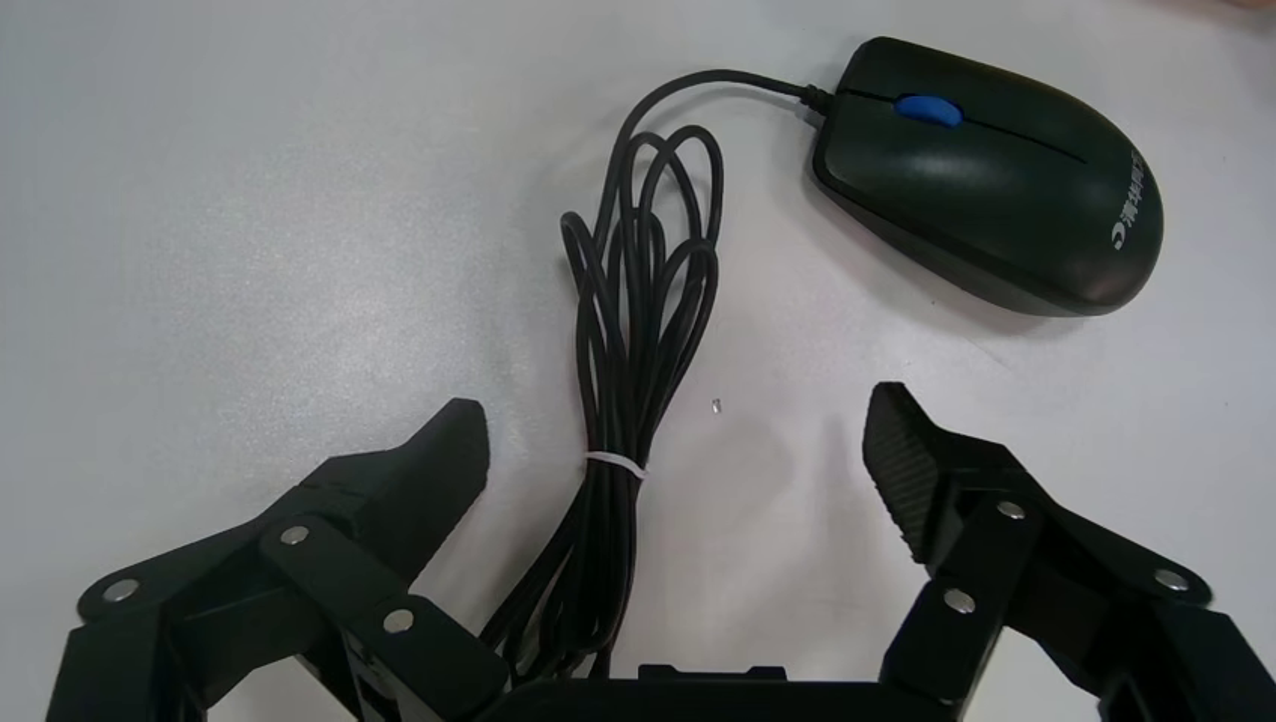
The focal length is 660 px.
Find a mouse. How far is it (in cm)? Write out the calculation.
Location: (993, 172)
Endpoints: (831, 93), (1154, 265)
Apparent size = sqrt((1154 - 831)^2 + (265 - 93)^2) = 366 px
Actual size ≈ 10.9 cm
Depth = focal length * actual size / apparent size = 660 * 10.9 / 366 = 19.7 cm
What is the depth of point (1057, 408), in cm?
20.5
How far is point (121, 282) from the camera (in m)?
0.161
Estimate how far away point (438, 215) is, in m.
0.177
